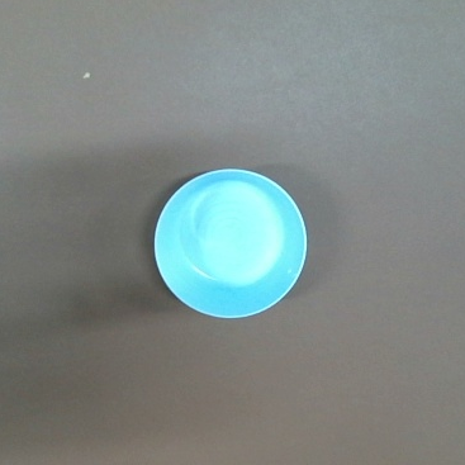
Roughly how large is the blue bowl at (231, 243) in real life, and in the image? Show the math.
True span: about 12.5 cm
Edges: (153, 243), (307, 243)
Span in pixels = 307 - 153 = 154 px
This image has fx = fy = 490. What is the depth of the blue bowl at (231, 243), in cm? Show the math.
Distance = focal length * true span / span in pixels = 490 * 12.5 / 154 = 39.8 cm
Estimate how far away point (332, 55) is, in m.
0.381
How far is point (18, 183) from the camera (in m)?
0.419
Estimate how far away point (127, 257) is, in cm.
44.2
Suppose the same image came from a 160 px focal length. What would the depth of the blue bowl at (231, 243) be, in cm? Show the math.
Distance = focal length * true span / span in pixels = 160 * 12.5 / 154 = 13.0 cm
